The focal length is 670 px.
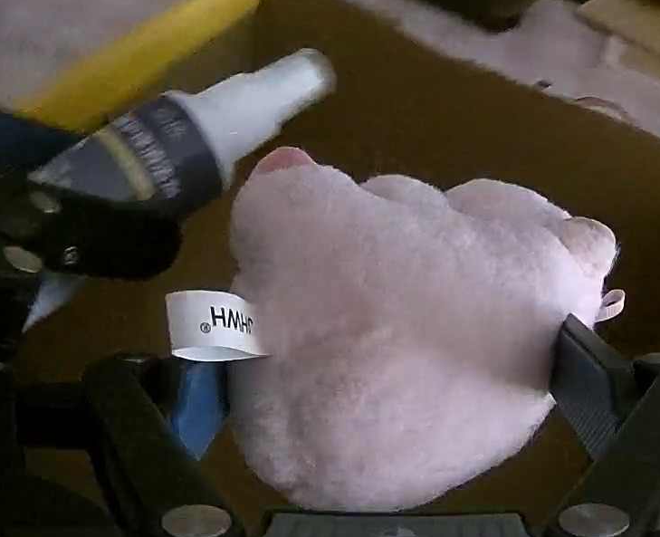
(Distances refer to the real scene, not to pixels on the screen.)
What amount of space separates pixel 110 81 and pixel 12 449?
18.5cm

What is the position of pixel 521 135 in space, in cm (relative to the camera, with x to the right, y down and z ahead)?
(7.4, -5.1, 25.1)

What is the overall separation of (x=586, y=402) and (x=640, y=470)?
0.043 metres

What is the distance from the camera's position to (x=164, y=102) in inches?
6.83

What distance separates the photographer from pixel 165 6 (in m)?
0.442

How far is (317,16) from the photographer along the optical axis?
0.877 ft

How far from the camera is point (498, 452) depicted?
126 mm

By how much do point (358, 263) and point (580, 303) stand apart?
1.85 inches

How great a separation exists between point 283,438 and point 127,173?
0.262ft

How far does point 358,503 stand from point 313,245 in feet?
0.160

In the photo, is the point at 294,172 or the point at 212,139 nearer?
the point at 294,172

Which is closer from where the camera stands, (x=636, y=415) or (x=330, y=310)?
(x=636, y=415)

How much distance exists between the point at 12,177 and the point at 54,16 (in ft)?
1.186

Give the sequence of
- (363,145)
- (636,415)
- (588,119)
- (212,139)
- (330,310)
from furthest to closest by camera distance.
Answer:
(363,145) > (588,119) > (212,139) > (330,310) > (636,415)

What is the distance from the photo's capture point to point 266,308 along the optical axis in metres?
0.119

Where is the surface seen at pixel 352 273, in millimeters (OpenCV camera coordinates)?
(4, 1, 117)

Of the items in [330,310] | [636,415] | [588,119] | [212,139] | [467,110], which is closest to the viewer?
[636,415]

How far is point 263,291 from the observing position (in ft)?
0.396

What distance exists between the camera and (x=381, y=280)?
11.7cm

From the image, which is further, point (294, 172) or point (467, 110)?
point (467, 110)

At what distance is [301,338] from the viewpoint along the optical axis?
0.116 metres

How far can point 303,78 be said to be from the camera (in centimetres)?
19.7

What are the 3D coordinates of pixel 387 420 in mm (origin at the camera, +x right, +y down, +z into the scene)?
(10, 27, 116)
